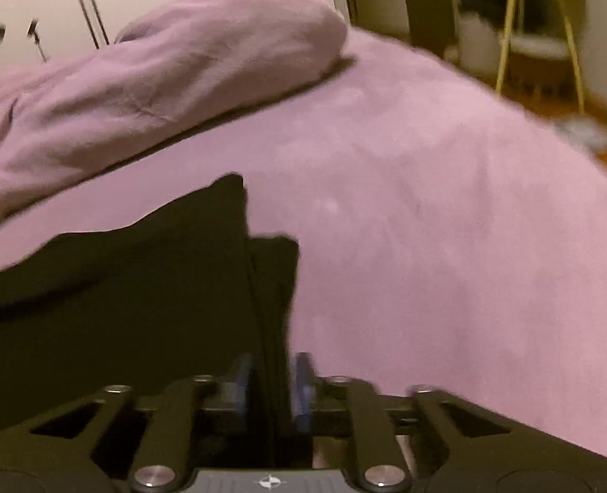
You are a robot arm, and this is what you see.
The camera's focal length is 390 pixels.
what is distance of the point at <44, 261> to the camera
28.4 centimetres.

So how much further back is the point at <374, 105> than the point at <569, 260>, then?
22.3 centimetres.

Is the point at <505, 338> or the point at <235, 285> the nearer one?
The point at <505, 338>.

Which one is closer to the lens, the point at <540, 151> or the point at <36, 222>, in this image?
The point at <540, 151>.

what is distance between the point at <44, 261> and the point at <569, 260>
39.3 centimetres.

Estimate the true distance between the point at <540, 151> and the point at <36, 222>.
54.9 centimetres.

